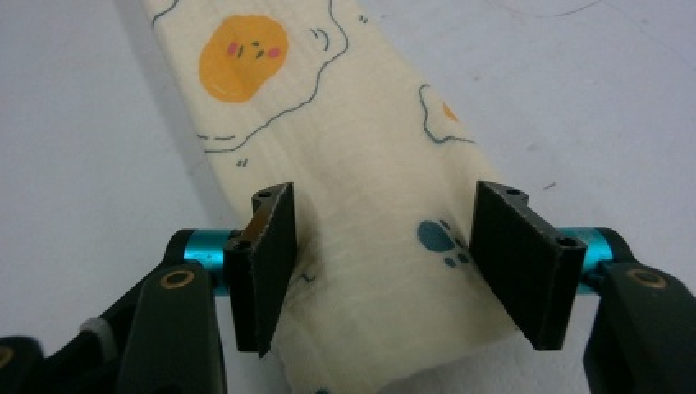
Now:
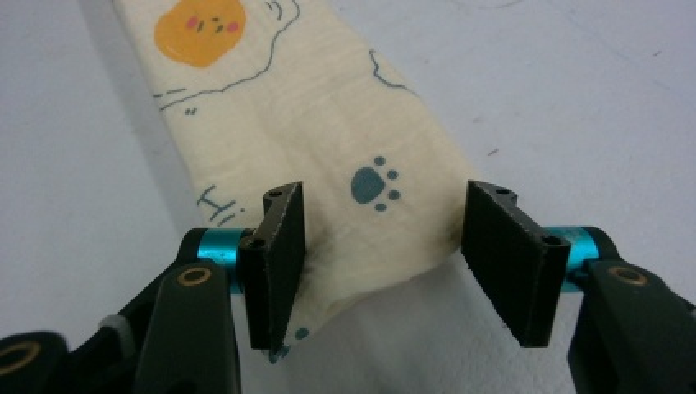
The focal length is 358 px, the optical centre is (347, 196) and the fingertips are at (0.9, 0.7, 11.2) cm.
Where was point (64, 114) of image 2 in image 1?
[102, 127]
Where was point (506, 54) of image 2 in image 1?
[566, 72]
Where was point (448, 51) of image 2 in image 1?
[501, 67]
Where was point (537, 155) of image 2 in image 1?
[601, 190]
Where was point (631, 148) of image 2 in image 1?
out of view
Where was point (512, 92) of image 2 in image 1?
[573, 116]
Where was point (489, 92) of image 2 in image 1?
[547, 116]
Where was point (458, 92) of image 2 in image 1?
[512, 115]
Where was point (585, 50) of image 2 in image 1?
[659, 67]
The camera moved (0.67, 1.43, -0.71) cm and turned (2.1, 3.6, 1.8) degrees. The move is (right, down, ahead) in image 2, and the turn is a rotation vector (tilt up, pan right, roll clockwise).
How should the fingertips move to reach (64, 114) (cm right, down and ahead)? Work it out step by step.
Match in image 1: (102, 127)
Lens distortion: small
With the camera's turn undone = (102, 127) rotated by (-2.1, -3.6, -1.8) degrees = (67, 146)
Parallax in y = 146 - 114 = 32 px
Pixels from centre = 146 - 196 = -50 px
Depth = (focal length * move down - pixels from centre * move ahead) / parallax = (358 * 1.43 - (-50) * (-0.71)) / 32 = (511.94 - 35.5) / 32 = 476.44 / 32 = 14.9 cm
Right of the camera = (x - centre x) * depth / focal length = (64 - 347) * 14.9 / 358 = -11.8 cm
Down from the camera = (y - centre y) * depth / focal length = (114 - 196) * 14.9 / 358 = -3.4 cm
Offset = (right, down, depth) - fingertips = (-11.8, -3.4, 14.9) - (0.9, 0.7, 11.2) = (-12.7, -4.1, 3.7) cm
Is that point where the fingertips would close? no
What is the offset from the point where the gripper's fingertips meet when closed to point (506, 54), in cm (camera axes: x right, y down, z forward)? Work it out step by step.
Match in image 1: (566, 72)
Lens distortion: small
With the camera's turn undone = (566, 72) rotated by (-2.1, -3.6, -1.8) degrees = (530, 84)
Parallax in y = 84 - 54 = 30 px
Pixels from centre = 84 - 196 = -112 px
Depth = (focal length * move down - pixels from centre * move ahead) / parallax = (358 * 1.43 - (-112) * (-0.71)) / 30 = (511.94 - 79.52) / 30 = 432.42 / 30 = 14.4 cm
Right of the camera = (x - centre x) * depth / focal length = (506 - 347) * 14.4 / 358 = 6.4 cm
Down from the camera = (y - centre y) * depth / focal length = (54 - 196) * 14.4 / 358 = -5.7 cm
Offset = (right, down, depth) - fingertips = (6.4, -5.7, 14.4) - (0.9, 0.7, 11.2) = (5.5, -6.4, 3.2) cm
Is that point where the fingertips would close? no
